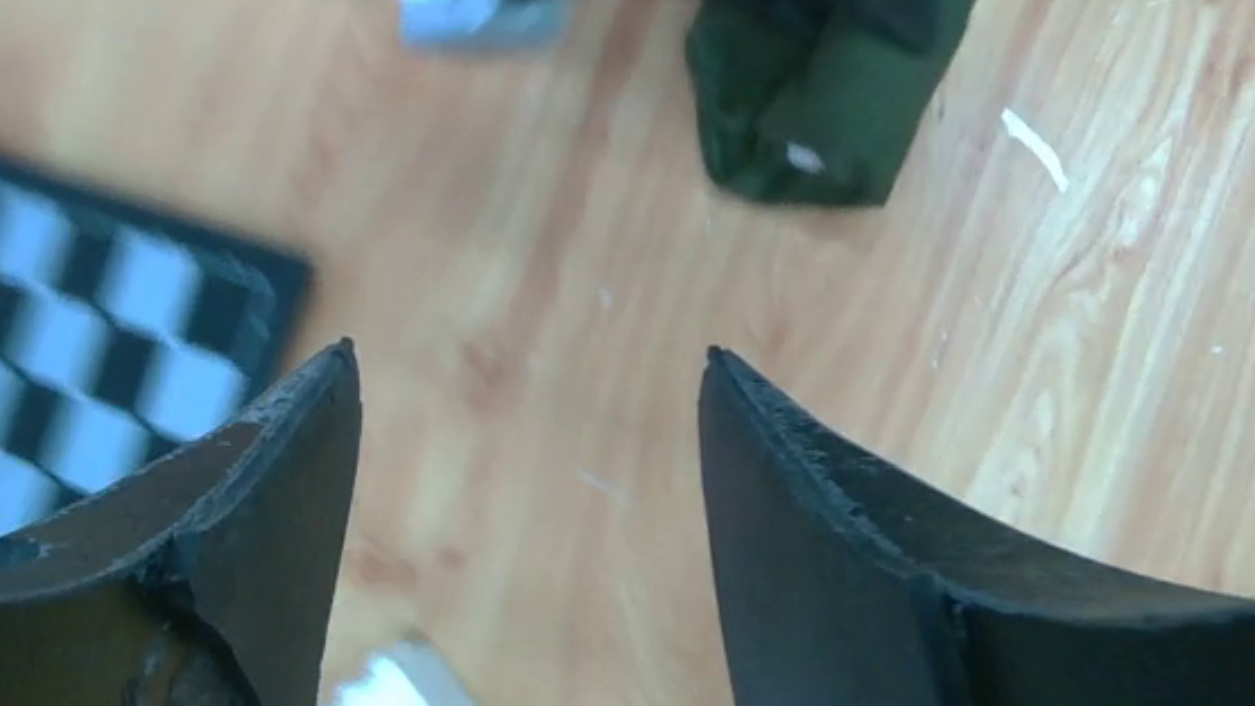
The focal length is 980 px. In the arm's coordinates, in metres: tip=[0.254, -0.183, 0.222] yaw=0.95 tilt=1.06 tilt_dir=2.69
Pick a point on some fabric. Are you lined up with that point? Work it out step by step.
Fabric: pixel (812, 96)
Where the gripper would land if lowered straight down: (701, 382)
Error right in the image ≈ 0.042 m
Error up in the image ≈ 0.096 m
Image right, in the arm's axes = (cos(yaw), sin(yaw)) = (cos(0.95), sin(0.95)) = (0.582, 0.813)
Image up, in the arm's axes = (-sin(yaw), cos(yaw)) = (-0.813, 0.582)
Move = error right · image right + error up · image up = 0.042 · (0.582, 0.813) + 0.096 · (-0.813, 0.582) = (-0.054, 0.090) m
Target = tip + move = (0.254, -0.183) + (-0.054, 0.090) = (0.200, -0.093) m
Length of the move = √((-0.054)² + 0.090²) = 0.105 m
Lined up (within 0.02 m)? 0.105 ≥ 0.02, so no
